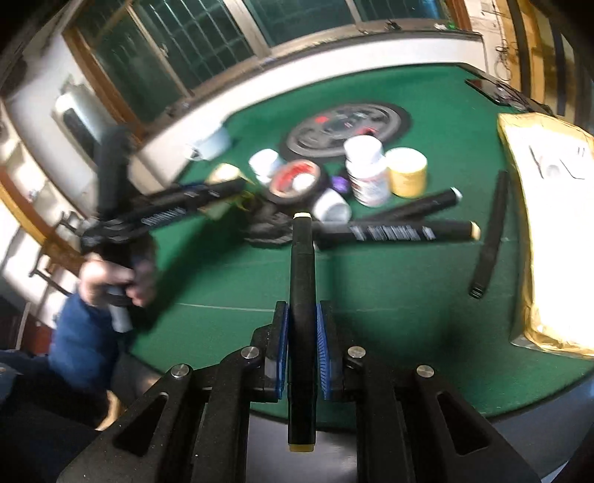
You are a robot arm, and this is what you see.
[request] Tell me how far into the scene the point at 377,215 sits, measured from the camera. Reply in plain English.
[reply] It's roughly 0.182 m from the lens.
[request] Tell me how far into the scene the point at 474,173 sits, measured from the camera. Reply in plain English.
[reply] It's roughly 0.177 m from the lens.
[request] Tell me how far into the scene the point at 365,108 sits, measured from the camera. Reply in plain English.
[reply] It's roughly 0.342 m from the lens.
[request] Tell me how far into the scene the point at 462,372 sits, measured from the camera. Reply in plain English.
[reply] It's roughly 0.099 m from the lens.
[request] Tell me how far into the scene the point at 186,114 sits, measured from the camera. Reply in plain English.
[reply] It's roughly 1.279 m from the lens.
